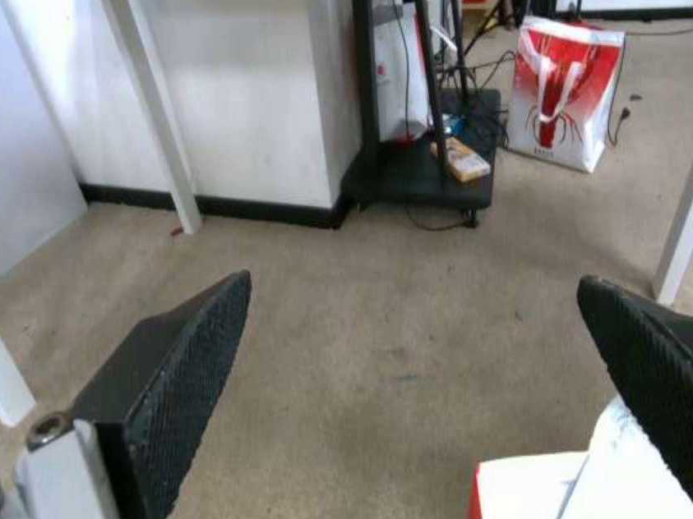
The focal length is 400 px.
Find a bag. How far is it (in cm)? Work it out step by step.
Pixel: (565, 62)
Opposite edges: (513, 85), (611, 103)
Size in the image = sqrt((611 - 513)^2 + (103 - 85)^2) = 100 px
Real size ≈ 27.5 cm
Depth = focal length * real size / size in the image = 400 * 27.5 / 100 = 110.0 cm
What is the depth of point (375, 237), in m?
1.047
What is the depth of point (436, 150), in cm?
114.3
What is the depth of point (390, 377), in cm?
74.6
